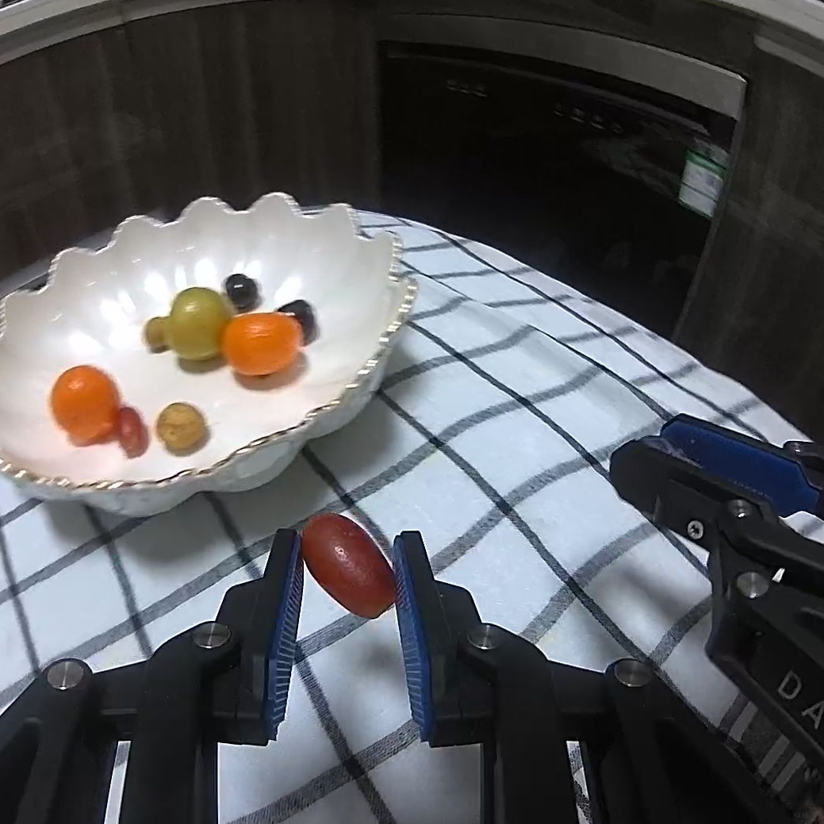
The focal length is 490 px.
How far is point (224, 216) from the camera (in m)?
0.357
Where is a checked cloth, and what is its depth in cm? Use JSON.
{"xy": [504, 406], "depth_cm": 27.3}
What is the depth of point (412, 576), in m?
0.098
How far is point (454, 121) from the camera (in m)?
0.623
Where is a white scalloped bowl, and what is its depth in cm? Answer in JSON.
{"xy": [86, 316], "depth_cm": 32.5}
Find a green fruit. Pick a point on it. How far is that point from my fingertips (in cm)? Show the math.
Where the fingertips would meet: pixel (346, 549), depth ≈ 13.1 cm
Green fruit: pixel (201, 312), depth ≈ 28.1 cm
Ahead = object depth - fingertip depth = 28.1 - 13.1 = 15.0 cm
Right of the fingertips ≈ -8.8 cm
Down from the fingertips ≈ -10.1 cm
Distance = √(ahead² + right² + down²) = √(15.0² + (-8.8)² + (-10.1)²) = 20.1 cm
